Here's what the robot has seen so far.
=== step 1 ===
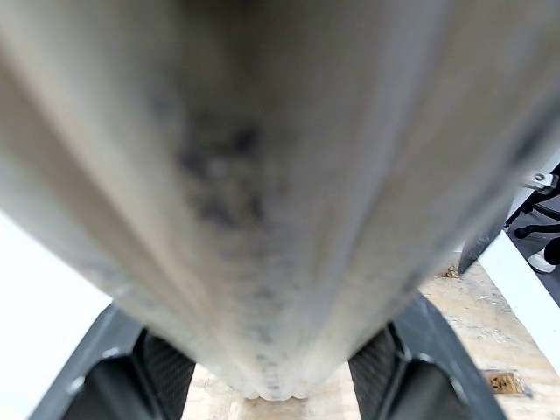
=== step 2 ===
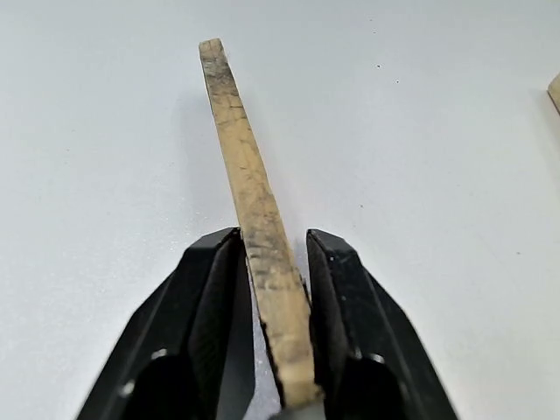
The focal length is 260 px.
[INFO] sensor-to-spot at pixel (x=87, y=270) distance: 9.9 cm
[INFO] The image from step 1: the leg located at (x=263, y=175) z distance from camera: 3.4 cm
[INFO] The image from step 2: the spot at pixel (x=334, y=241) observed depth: 8.2 cm
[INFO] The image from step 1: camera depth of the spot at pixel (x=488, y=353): 14.0 cm
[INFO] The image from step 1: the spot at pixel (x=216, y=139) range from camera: 3.3 cm
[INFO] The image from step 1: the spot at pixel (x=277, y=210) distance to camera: 3.8 cm
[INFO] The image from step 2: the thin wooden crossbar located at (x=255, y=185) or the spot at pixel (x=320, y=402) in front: The spot at pixel (x=320, y=402)
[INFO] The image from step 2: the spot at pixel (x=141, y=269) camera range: 10.0 cm
